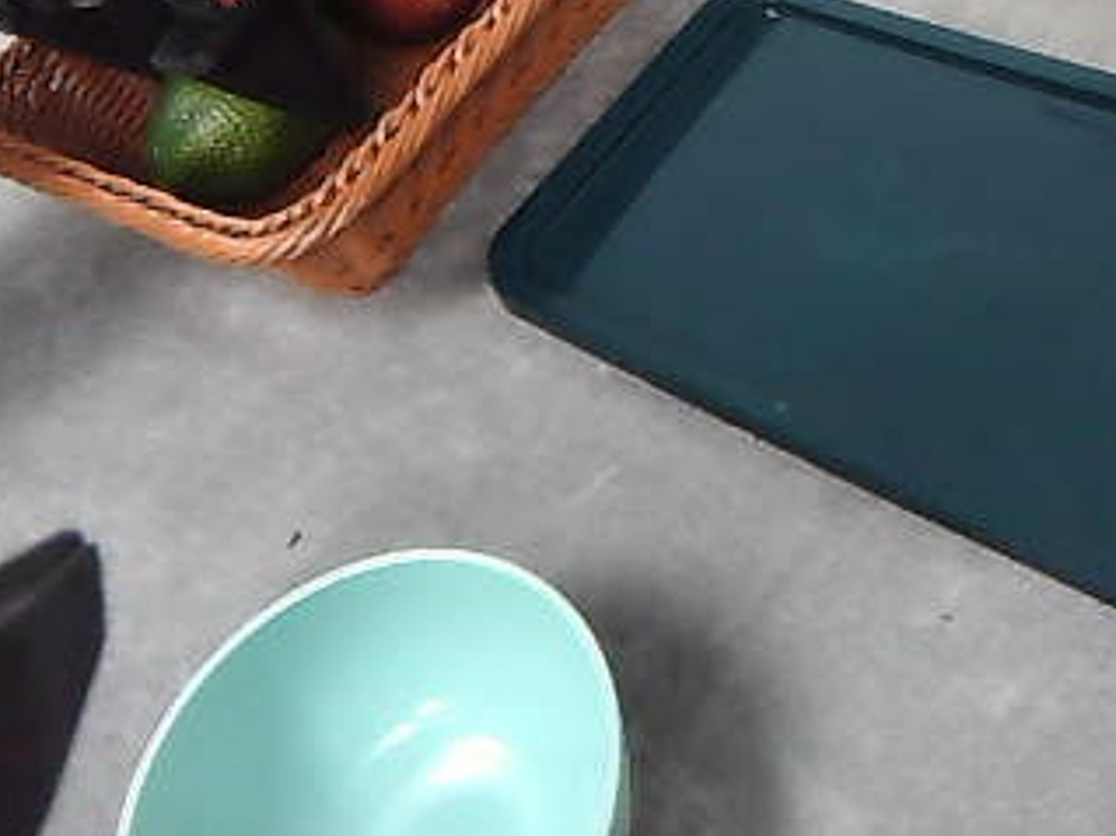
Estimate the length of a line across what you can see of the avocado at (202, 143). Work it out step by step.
Actual span ≈ 5.2 cm
Endpoints: (148, 127), (295, 171)
Span in pixels = sqrt((295 - 148)^2 + (171 - 127)^2) = 153 px
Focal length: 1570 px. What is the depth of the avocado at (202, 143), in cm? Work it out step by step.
Distance = focal length * actual span / span in pixels = 1570 * 5.2 / 153 = 53.4 cm
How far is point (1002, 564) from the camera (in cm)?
41.1
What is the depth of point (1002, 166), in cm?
49.7
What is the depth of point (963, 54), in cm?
53.1
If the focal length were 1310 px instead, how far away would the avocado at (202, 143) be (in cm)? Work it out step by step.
Distance = focal length * actual span / span in pixels = 1310 * 5.2 / 153 = 44.5 cm
